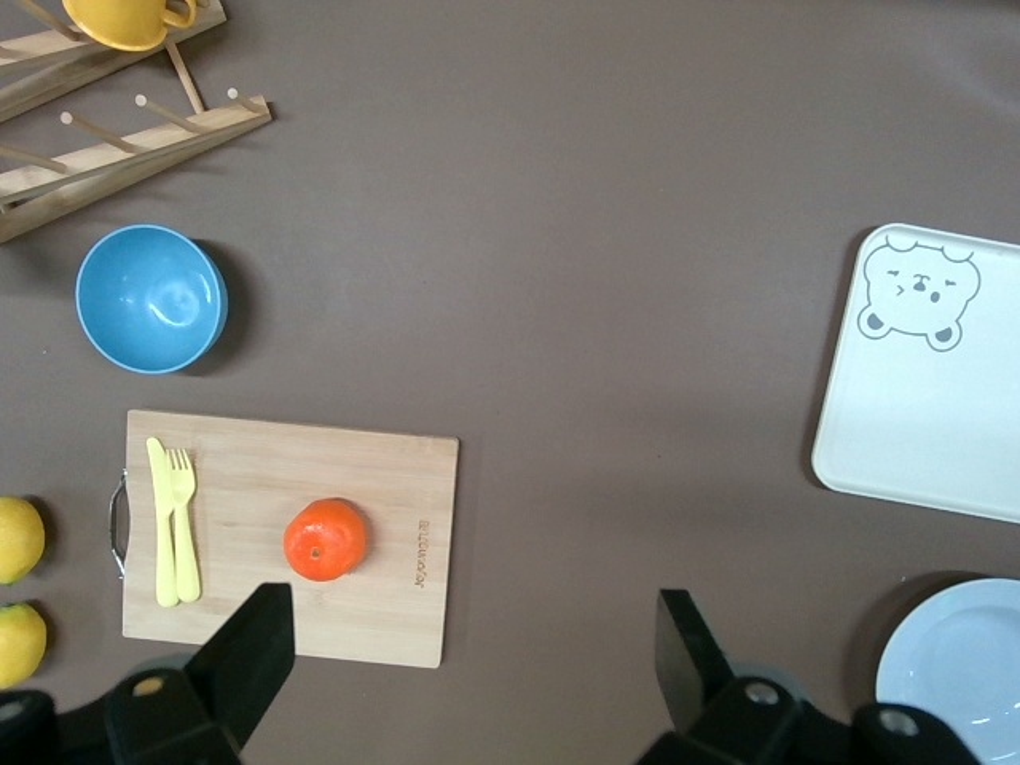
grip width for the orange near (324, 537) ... 7.6 cm
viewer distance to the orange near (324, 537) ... 56.0 cm
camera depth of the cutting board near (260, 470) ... 61.3 cm
